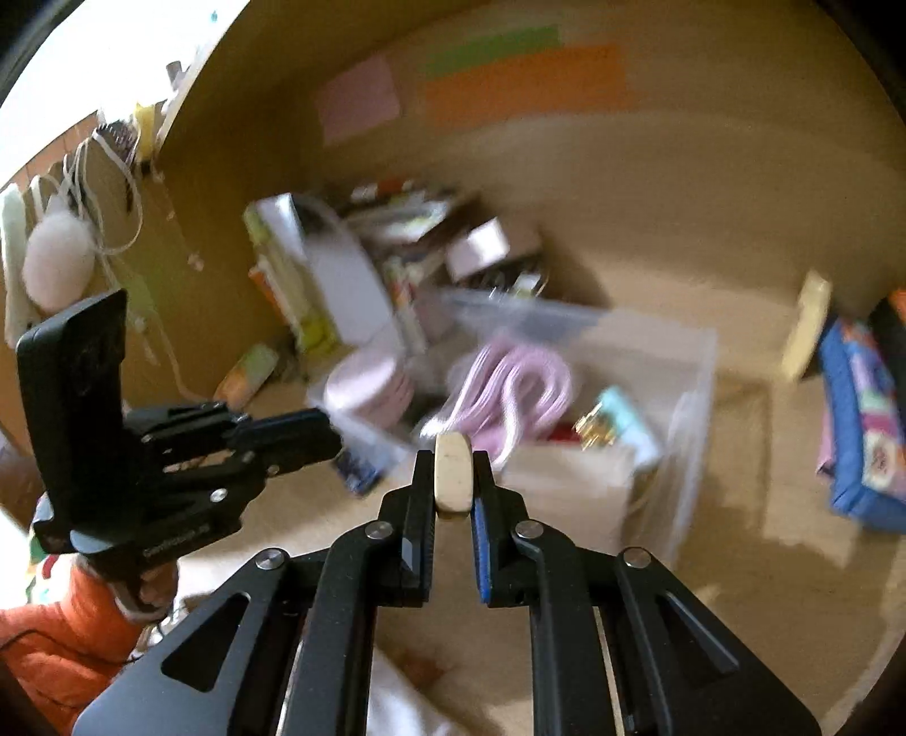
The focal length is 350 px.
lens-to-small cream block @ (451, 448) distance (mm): 109
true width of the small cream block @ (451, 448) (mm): 11
